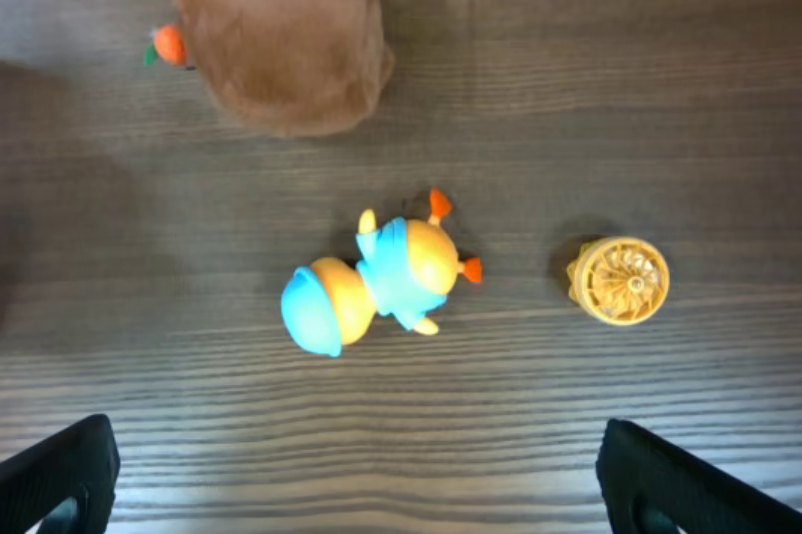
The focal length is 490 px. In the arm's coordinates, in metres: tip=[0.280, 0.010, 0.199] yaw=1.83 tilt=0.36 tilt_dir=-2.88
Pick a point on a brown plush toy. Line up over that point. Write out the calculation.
Brown plush toy: pixel (286, 50)
Where the gripper would land: (363, 304)
Gap right in the picture: about -0.033 m
Gap up in the picture: about 0.118 m
Picture right, in the arm's axes = (cos(yaw), sin(yaw)) = (cos(1.83), sin(1.83)) = (-0.256, 0.967)
Picture up, in the arm's axes = (-sin(yaw), cos(yaw)) = (-0.967, -0.256)
Move = gap right * picture right + gap up * picture up = -0.033 * (-0.256, 0.967) + 0.118 * (-0.967, -0.256) = (-0.106, -0.062) m
New position = tip + move = (0.280, 0.010) + (-0.106, -0.062) = (0.174, -0.052) m
Distance to move = sqrt((-0.106)^2 + (-0.062)^2) = 0.123 m
Lined up before moving (within 0.02 m)? 0.123 >= 0.02, so no
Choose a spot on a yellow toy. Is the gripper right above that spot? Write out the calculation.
Yellow toy: pixel (617, 271)
Where the gripper would land: (363, 304)
Gap right in the picture: about 0.144 m
Gap up in the picture: about 0.018 m
Picture right, in the arm's axes = (cos(yaw), sin(yaw)) = (cos(1.83), sin(1.83)) = (-0.256, 0.967)
Picture up, in the arm's axes = (-sin(yaw), cos(yaw)) = (-0.967, -0.256)
Move = gap right * picture right + gap up * picture up = 0.144 * (-0.256, 0.967) + 0.018 * (-0.967, -0.256) = (-0.054, 0.135) m
New position = tip + move = (0.280, 0.010) + (-0.054, 0.135) = (0.226, 0.145) m
Distance to move = sqrt((-0.054)^2 + 0.135^2) = 0.145 m
Lined up (within 0.02 m)? 0.145 >= 0.02, so no
